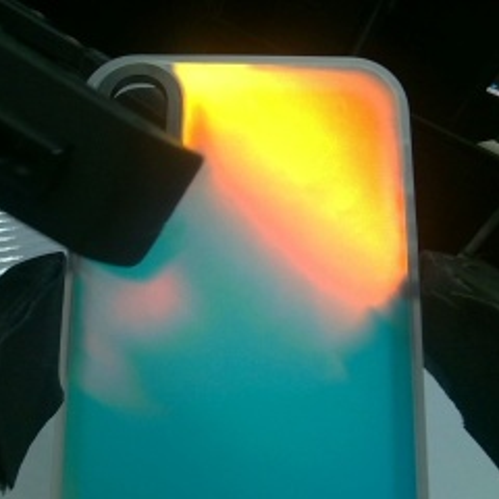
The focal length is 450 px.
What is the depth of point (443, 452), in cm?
27.9
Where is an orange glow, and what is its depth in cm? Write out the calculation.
Location: (298, 146)
Edge pixels: (286, 68), (297, 271)
Size in the image = sqrt((297 - 286)^2 + (271 - 68)^2) = 203 px
Actual size ≈ 4.0 cm
Depth = focal length * actual size / size in the image = 450 * 4.0 / 203 = 8.9 cm
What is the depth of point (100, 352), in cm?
8.5
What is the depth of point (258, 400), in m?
0.084
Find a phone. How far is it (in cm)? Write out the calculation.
Location: (244, 379)
Edge pixels: (71, 277), (416, 277)
Size in the image = 416 - 71 = 345 px
Actual size ≈ 6.5 cm
Depth = focal length * actual size / size in the image = 450 * 6.5 / 345 = 8.5 cm
